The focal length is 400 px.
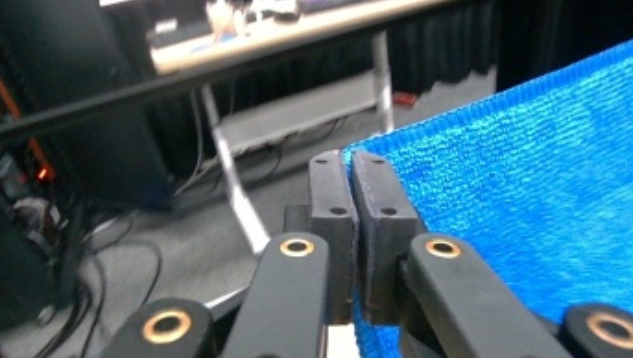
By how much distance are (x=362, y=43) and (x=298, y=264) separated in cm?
202.1

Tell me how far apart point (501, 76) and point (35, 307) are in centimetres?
169.4

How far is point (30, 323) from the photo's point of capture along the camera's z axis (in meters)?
1.26

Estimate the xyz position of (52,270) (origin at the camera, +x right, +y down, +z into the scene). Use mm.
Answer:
(-852, 295, 1269)

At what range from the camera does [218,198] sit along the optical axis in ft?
5.67

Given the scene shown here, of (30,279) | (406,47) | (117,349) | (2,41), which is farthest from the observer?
(406,47)

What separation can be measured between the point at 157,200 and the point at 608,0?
158.6 centimetres

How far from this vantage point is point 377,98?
1.71 metres

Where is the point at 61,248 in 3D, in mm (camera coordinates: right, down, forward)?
(-912, 248, 1406)

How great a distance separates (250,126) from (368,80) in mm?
539

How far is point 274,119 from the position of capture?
1.58 meters

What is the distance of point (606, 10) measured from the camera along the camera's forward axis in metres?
1.18

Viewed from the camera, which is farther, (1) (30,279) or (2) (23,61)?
(2) (23,61)

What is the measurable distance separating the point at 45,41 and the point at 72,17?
0.20 metres

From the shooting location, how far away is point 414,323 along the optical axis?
0.234 feet

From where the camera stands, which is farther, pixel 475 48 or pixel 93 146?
pixel 475 48

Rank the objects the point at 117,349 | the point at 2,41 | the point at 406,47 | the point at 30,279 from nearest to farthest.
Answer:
the point at 117,349 < the point at 30,279 < the point at 2,41 < the point at 406,47

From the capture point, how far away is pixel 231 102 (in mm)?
1698

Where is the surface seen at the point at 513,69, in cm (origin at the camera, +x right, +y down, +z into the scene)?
(66.1, -36.9, 133.8)

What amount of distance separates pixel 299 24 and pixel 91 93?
2.428ft

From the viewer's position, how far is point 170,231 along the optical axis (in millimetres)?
1589

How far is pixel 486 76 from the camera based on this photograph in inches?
94.48

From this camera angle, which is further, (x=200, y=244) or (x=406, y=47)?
(x=406, y=47)
